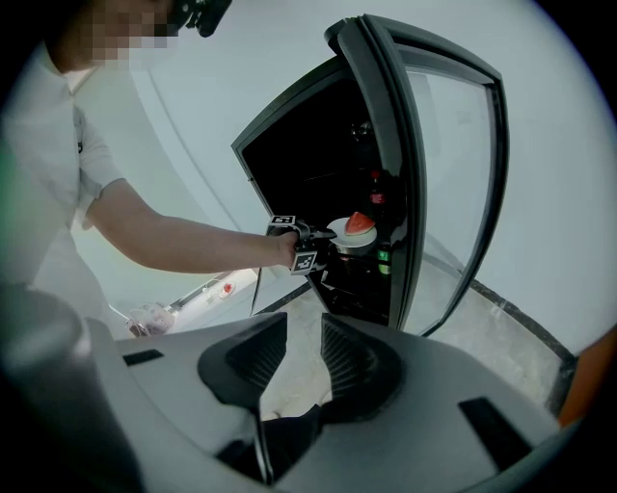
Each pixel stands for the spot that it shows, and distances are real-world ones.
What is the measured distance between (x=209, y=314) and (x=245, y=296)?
13.16 inches

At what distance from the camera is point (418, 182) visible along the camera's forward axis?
115 mm

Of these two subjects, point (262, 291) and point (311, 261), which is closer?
point (311, 261)

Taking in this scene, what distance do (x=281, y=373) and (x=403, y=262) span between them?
1014 mm

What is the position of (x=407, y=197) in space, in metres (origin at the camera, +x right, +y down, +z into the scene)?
(0.104, -0.050, 0.134)

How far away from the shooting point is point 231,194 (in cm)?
69.4

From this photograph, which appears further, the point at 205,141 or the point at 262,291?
the point at 262,291

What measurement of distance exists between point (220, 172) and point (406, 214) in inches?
31.80

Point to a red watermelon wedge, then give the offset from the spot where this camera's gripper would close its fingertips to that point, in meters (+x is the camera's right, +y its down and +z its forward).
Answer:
[360,223], offset (0.156, -0.114, 0.301)

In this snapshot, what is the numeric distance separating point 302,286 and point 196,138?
1180 mm

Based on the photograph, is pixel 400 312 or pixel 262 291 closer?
pixel 400 312

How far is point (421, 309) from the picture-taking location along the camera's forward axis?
72.0 centimetres

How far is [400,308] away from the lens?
0.26 m

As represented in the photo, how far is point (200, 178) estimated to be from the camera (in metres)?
0.59

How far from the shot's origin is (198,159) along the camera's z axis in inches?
21.84

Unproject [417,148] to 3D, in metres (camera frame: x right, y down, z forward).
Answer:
(0.097, -0.086, 0.098)

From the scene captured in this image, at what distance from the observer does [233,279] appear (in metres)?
1.04

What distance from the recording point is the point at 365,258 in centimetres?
58.4

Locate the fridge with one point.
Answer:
(308, 164)
